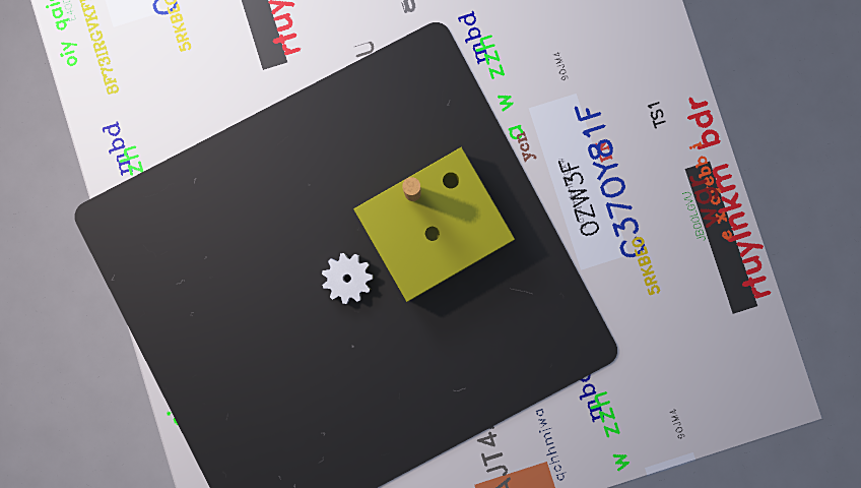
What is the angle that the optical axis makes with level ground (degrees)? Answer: 88
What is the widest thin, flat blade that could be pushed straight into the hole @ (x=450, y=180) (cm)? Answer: 1.3
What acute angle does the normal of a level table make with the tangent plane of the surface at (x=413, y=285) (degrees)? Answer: 90
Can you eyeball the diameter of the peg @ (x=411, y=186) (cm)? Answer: 1.3
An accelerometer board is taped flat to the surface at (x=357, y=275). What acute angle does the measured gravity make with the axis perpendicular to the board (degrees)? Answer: 0
